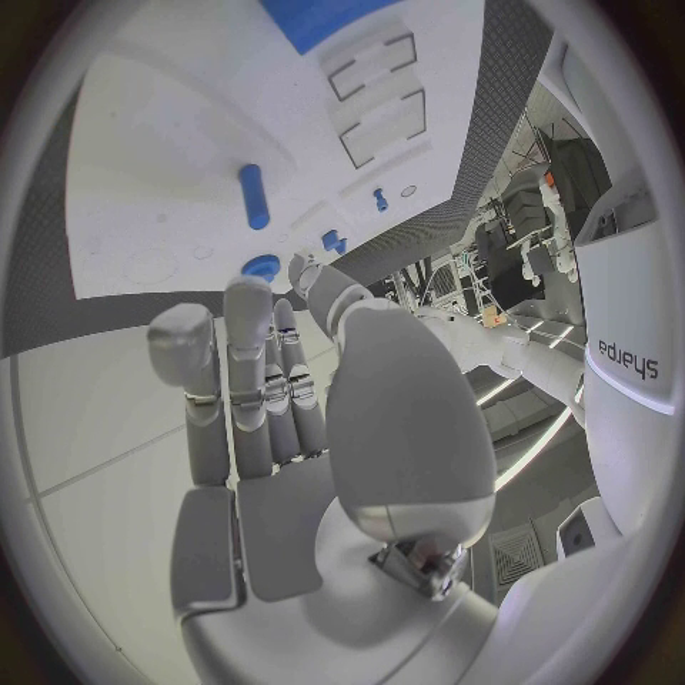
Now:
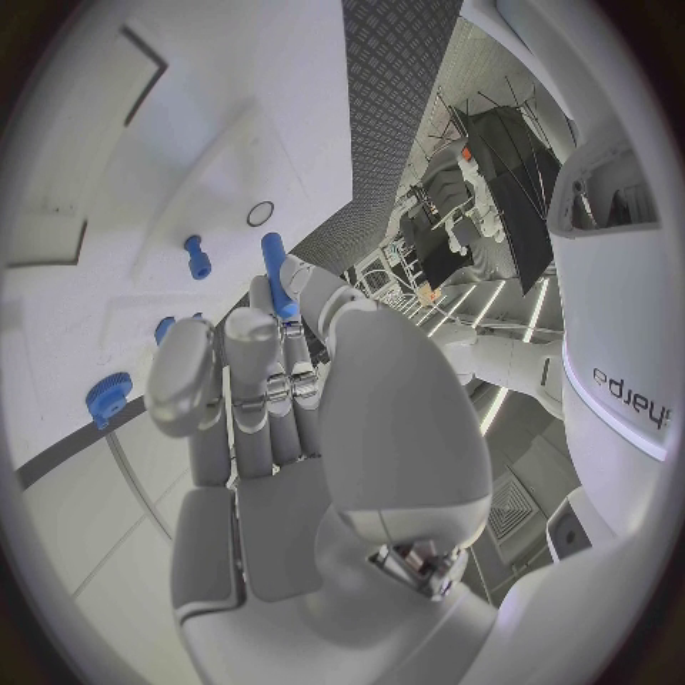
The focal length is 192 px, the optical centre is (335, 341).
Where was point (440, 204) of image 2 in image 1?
[517, 225]
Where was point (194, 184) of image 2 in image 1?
[393, 163]
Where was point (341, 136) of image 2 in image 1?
[454, 161]
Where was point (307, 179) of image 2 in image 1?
[432, 179]
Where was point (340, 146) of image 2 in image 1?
[452, 166]
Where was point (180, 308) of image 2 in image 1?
[338, 228]
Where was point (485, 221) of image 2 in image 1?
[562, 256]
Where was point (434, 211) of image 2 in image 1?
[511, 231]
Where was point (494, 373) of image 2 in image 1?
[537, 373]
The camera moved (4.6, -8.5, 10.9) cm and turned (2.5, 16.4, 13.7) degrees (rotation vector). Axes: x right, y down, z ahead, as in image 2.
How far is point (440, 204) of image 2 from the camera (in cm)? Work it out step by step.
Match in image 1: (517, 225)
Lens distortion: too large to triangulate
Depth ~ 129.8 cm
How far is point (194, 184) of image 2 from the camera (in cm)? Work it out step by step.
Match in image 1: (393, 163)
Lens distortion: too large to triangulate
Depth ~ 6.9 cm
